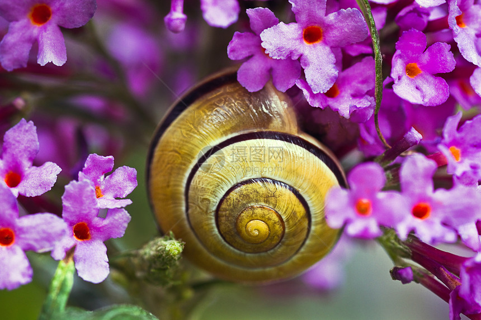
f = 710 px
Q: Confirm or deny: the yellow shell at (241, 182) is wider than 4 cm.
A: Nope.
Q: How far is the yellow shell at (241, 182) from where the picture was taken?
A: 0.074 m.
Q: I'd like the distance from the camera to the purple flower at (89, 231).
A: 0.070 m.
